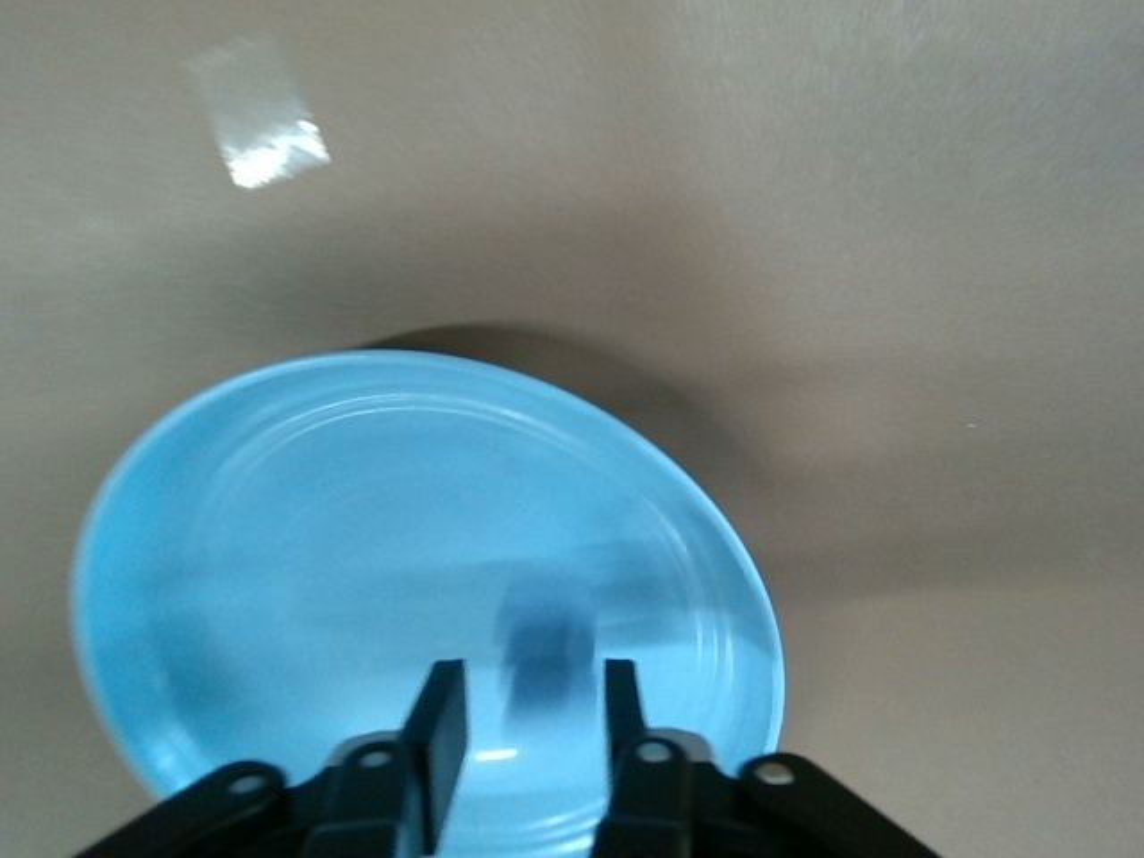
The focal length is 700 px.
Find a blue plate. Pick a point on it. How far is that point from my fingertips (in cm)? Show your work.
Where the fingertips would meet: at (534, 698), depth ~ 16.4 cm
Blue plate: at (347, 519), depth ~ 19.6 cm
Forward = object depth - fingertip depth = 19.6 - 16.4 = 3.2 cm
Right of the fingertips ~ -5.5 cm
Down from the fingertips ~ -3.9 cm
Total distance = sqrt(forward**2 + right**2 + down**2) = sqrt(3.2**2 + (-5.5)**2 + (-3.9)**2) = 7.5 cm
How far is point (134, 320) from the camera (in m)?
0.19
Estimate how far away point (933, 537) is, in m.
0.19
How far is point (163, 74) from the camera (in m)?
0.16
